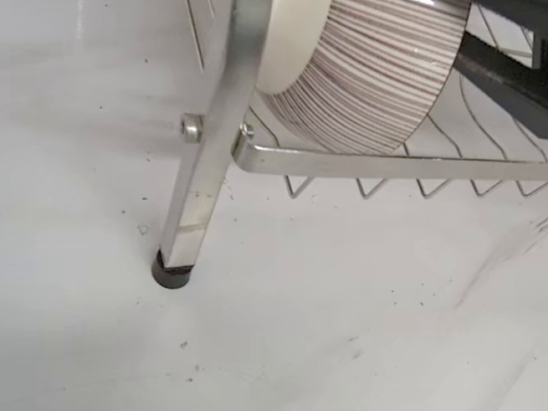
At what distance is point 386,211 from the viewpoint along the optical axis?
315mm

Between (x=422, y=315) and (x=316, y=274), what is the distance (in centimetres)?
6.1

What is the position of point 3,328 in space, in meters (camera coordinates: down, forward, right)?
(0.043, 0.215, -0.095)

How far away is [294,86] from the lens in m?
0.203

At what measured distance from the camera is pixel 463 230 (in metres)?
0.329

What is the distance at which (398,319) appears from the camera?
277mm

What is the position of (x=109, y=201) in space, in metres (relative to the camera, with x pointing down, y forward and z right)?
(0.000, 0.259, -0.069)

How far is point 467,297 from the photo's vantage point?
0.300 meters

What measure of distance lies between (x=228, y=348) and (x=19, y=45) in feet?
0.537

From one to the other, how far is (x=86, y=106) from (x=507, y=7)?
0.193m

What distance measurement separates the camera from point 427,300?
29.0 centimetres

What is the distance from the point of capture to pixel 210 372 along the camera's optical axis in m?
0.229

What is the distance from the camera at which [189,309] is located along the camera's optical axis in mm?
243

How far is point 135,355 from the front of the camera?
224 millimetres

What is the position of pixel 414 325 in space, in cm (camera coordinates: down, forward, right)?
(5.8, 27.8, 7.3)

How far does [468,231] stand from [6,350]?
0.247 m

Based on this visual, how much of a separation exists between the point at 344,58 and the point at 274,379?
12.5 cm
